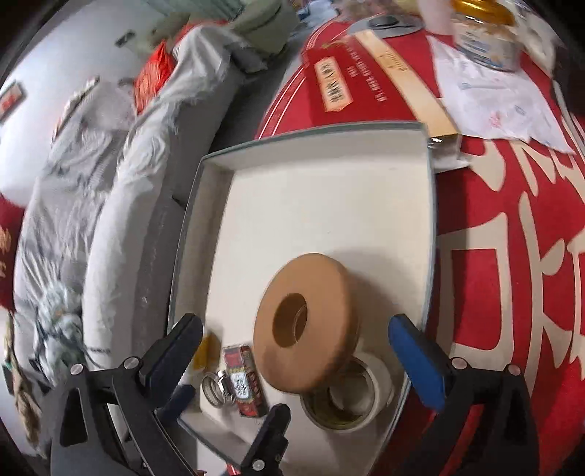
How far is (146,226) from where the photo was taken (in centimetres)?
66.7

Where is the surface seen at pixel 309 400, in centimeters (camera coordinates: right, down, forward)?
(0.9, 8.7, 11.1)

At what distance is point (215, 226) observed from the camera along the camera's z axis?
23.0 cm

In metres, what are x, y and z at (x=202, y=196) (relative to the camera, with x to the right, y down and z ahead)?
(-0.096, -0.056, 0.216)

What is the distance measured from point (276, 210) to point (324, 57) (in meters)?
0.25

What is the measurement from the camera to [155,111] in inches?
27.36

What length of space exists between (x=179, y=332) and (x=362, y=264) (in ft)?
0.39

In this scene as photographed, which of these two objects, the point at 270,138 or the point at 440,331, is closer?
the point at 440,331

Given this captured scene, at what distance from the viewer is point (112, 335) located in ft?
1.78

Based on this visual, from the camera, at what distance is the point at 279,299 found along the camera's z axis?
0.13 meters

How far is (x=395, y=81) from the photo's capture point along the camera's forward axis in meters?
0.17

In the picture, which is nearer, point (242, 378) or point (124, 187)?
point (242, 378)

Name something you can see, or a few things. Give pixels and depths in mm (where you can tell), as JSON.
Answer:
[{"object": "long red box", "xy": [339, 80], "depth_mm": 203}, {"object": "red tablecloth", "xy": [512, 238]}, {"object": "white tape roll", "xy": [347, 392]}, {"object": "gold-lidded jar", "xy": [482, 33]}, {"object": "brown tape roll", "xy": [329, 286], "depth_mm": 109}]

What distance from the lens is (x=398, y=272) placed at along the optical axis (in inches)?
5.22

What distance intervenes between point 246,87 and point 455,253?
5.277ft

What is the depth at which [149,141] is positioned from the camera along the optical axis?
660mm

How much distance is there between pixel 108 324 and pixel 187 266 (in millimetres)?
664

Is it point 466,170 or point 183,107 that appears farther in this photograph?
point 183,107
